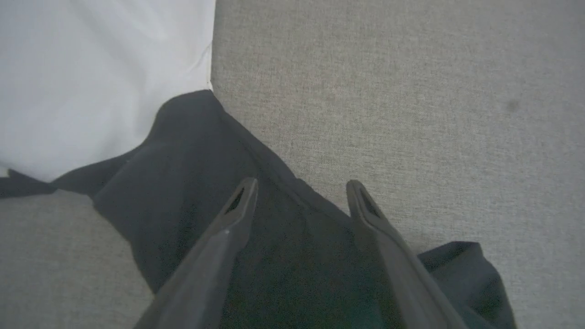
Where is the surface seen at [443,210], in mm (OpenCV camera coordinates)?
(93, 29, 134)

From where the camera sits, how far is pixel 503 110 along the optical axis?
0.152m

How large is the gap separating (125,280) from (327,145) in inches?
5.44

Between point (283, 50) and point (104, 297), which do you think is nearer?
point (104, 297)

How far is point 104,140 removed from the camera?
12.9 cm

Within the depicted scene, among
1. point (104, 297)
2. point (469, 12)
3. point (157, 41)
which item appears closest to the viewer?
point (104, 297)

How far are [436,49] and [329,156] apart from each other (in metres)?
0.115

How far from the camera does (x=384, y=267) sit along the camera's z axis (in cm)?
6.8

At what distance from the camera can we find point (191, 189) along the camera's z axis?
0.130 m

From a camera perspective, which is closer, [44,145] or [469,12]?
[44,145]

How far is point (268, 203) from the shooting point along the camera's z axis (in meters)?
0.132

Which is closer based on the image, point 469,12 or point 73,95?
point 73,95

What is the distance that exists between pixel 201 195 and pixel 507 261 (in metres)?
0.188

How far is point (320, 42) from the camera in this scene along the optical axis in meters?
0.158

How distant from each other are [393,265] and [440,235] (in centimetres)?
8.7

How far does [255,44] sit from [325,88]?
57 millimetres

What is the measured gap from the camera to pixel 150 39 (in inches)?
5.59

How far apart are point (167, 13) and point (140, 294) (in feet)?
0.572

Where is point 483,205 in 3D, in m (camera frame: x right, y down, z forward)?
(0.121, 0.026, 0.136)

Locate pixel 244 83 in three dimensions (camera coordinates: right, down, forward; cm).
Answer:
(-3.0, -5.2, 14.7)

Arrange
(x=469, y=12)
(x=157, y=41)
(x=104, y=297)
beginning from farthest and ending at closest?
(x=469, y=12)
(x=157, y=41)
(x=104, y=297)

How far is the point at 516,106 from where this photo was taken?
0.153 m

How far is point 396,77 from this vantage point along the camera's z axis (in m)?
0.154
